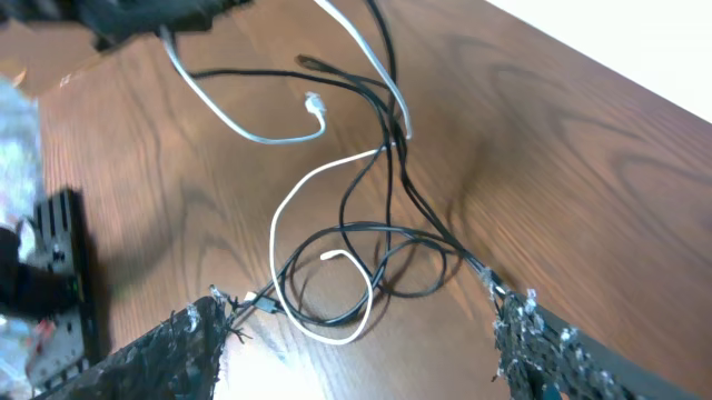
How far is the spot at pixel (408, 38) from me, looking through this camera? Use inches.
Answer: Maybe 23.2in.
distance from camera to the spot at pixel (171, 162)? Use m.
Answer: Somewhere near 0.576m.
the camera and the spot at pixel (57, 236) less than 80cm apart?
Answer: Yep.
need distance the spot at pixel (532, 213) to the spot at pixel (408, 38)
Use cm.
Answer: It's about 35.5cm.
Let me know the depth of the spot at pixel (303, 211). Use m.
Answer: About 0.472m.
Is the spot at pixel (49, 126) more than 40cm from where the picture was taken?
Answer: Yep.
